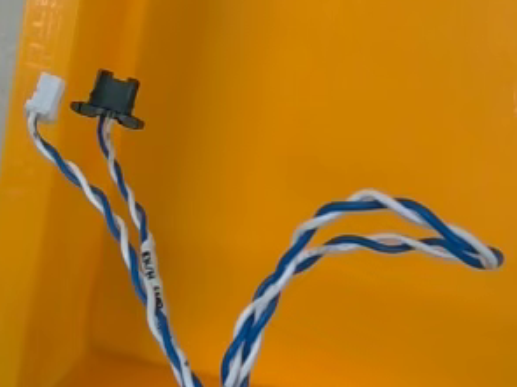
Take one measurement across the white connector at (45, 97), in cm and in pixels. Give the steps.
True size ≈ 1.2 cm
Edges: (39, 117), (52, 75)
Apparent size = √((52 - 39)² + (117 - 75)²) = 44 px
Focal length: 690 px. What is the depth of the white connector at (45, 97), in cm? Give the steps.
Distance from the camera = focal length × true size / apparent size = 690 × 1.2 / 44 = 18.8 cm
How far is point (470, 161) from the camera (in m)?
0.249
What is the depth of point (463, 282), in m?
0.257
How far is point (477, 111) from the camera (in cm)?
24.6
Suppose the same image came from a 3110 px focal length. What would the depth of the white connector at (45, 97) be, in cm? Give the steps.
Distance from the camera = focal length × true size / apparent size = 3110 × 1.2 / 44 = 84.8 cm
